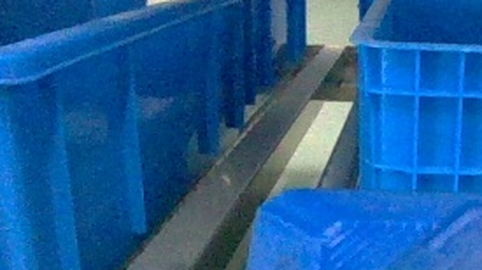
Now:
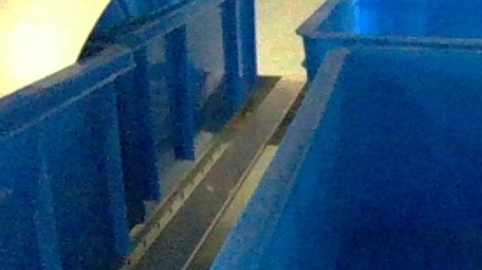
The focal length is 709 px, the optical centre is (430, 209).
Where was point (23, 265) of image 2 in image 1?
[201, 100]
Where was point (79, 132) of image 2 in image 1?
[225, 30]
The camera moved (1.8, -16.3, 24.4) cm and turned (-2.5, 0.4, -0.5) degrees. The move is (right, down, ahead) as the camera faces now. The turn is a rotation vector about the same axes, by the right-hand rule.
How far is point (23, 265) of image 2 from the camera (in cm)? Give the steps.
In image 1: (201, 100)
Lens distortion: small
Without the rotation = (201, 100) rotated by (2.5, -0.4, 0.5) degrees = (195, 66)
Disparity in y = 66 - 265 = -199 px
Pixels from centre = 66 - 209 = -143 px
Depth = (focal length · move down - pixels from centre · move ahead) / disparity = (709 · (-16.3) - (-143) · 24.4) / (-199) = (-11556.7 - (-3489.2)) / (-199) = -8067.5 / (-199) = 40.5 cm
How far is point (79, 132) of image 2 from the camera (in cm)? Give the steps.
In image 1: (225, 30)
Lens distortion: small
Without the rotation = (225, 30) rotated by (2.5, -0.4, 0.5) degrees = (219, -6)
Disparity in x = 219 - 79 = 140 px
Pixels from centre = 219 - 430 = -211 px
Depth = (focal length · move right - pixels from centre · move ahead) / disparity = (709 · 1.8 - (-211) · 24.4) / 140 = (1276.2 - (-5148.4)) / 140 = 6424.6 / 140 = 45.9 cm
